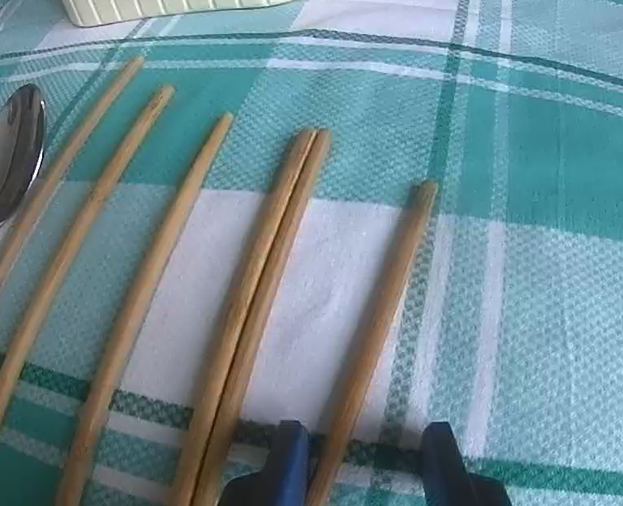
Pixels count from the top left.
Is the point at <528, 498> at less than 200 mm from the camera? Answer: yes
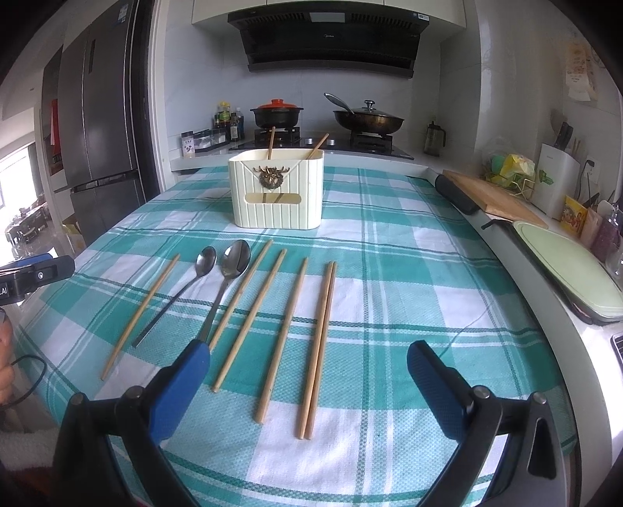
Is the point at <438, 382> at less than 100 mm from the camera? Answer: yes
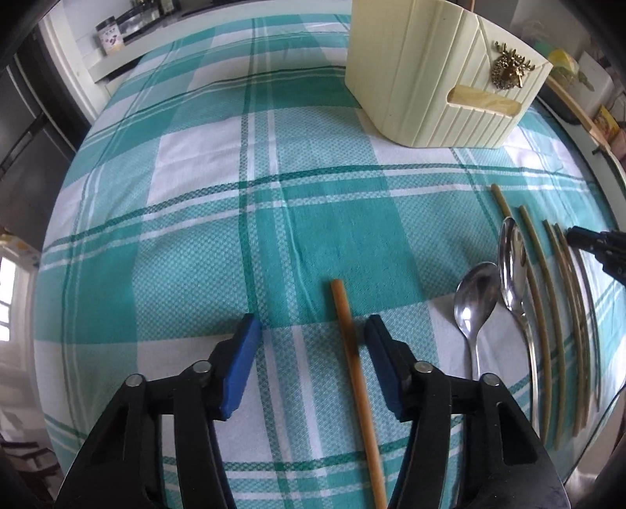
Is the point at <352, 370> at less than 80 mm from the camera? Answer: no
